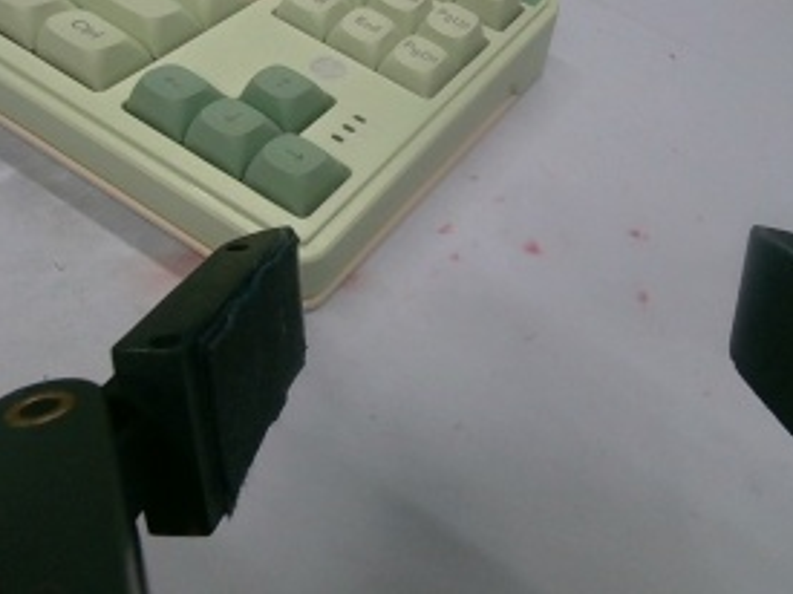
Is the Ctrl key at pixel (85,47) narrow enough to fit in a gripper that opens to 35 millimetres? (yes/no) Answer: yes
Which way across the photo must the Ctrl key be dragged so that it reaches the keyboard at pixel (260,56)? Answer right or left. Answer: right
